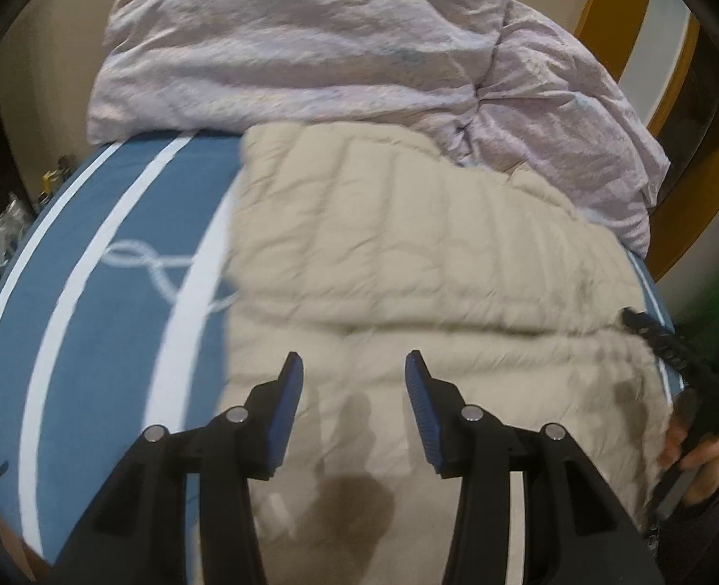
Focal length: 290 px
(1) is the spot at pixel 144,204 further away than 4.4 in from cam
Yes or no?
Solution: Yes
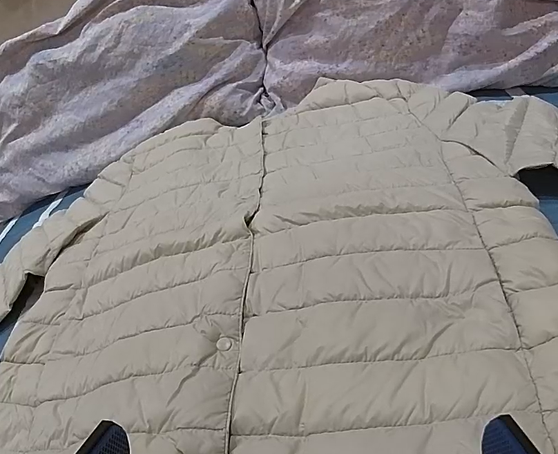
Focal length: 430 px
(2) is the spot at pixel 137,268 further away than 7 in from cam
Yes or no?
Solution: Yes
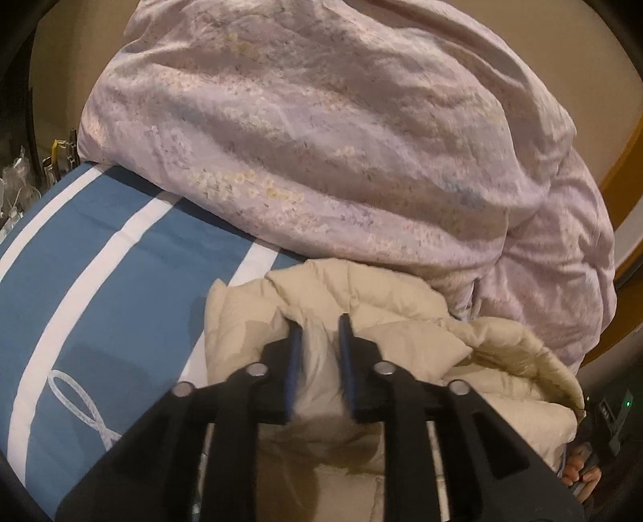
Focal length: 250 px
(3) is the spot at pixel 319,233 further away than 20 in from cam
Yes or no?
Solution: No
